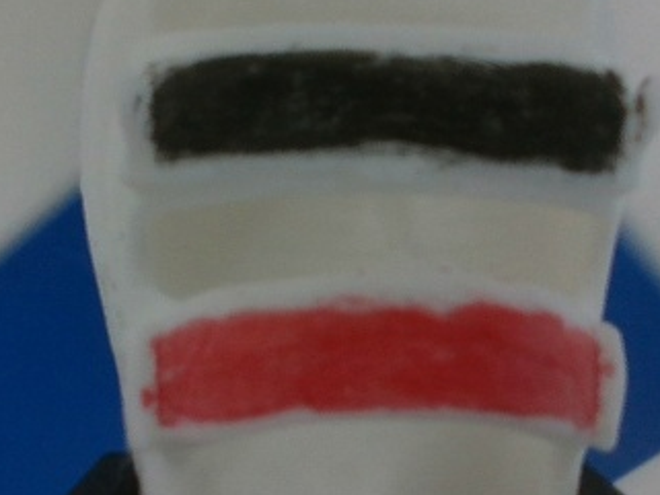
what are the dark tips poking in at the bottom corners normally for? Most likely gripping objects
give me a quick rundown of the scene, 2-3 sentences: A blurry close-up of a white object with raised bands, one with a black patch and a lower one with a red patch. Behind it is a blue and off-white background. Dark tips, probably the gripper's, show at the bottom corners.
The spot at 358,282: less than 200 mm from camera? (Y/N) Y
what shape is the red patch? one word Rectangle
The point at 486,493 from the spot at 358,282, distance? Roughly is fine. 23 mm
